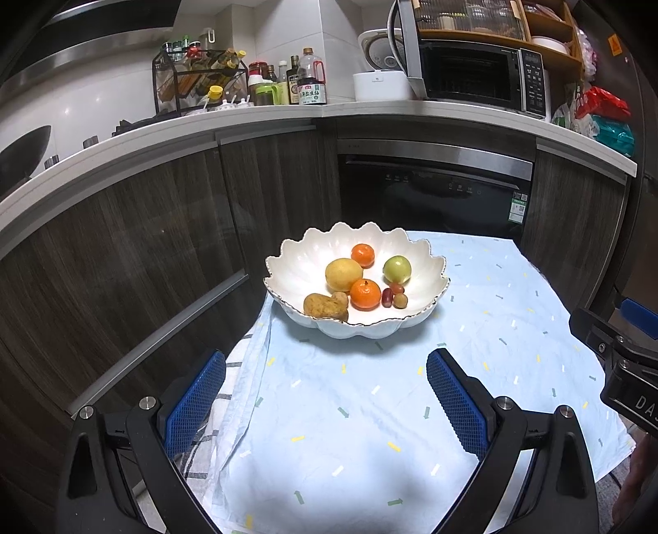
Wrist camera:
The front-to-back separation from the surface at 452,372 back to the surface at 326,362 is 22.6 centimeters.
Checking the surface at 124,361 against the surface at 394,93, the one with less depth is the surface at 124,361.
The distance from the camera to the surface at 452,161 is 55.2 centimeters.
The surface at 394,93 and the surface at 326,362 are 90.2 centimeters apart.
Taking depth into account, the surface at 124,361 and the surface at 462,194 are 90.2 centimeters apart.
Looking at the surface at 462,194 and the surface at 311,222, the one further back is the surface at 311,222.
